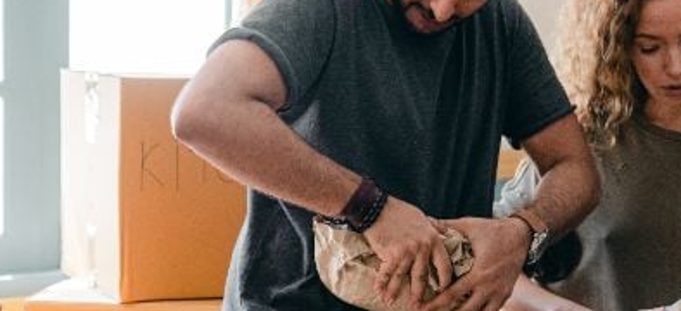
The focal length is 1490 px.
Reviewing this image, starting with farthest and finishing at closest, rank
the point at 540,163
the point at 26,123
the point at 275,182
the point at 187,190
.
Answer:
the point at 26,123 → the point at 187,190 → the point at 540,163 → the point at 275,182

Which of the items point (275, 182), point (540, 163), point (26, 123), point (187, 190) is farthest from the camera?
point (26, 123)

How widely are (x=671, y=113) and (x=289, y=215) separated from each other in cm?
55

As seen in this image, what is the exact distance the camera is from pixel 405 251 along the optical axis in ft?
4.84

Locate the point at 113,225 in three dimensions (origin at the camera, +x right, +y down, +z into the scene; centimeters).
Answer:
(-36, 11, 235)

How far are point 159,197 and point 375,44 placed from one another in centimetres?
81

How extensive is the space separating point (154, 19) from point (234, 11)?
23 centimetres

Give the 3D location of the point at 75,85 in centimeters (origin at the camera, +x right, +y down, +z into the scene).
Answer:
(-44, -12, 247)

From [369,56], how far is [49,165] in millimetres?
2175

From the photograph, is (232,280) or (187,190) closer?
(232,280)

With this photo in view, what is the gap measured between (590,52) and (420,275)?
19.6 inches

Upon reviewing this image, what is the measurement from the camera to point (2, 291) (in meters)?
3.48

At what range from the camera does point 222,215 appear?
2357 mm

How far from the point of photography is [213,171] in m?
2.35

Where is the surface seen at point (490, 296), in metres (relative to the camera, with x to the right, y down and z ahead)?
(0.16, 0.15, 1.56)

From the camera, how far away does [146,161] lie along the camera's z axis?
7.56 feet

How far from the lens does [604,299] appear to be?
1803mm

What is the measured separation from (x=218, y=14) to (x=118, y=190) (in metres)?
1.71

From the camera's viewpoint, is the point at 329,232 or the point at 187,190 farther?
the point at 187,190

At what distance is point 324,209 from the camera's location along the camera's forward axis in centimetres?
148

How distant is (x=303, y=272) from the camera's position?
5.21ft

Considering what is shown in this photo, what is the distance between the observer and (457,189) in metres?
1.67
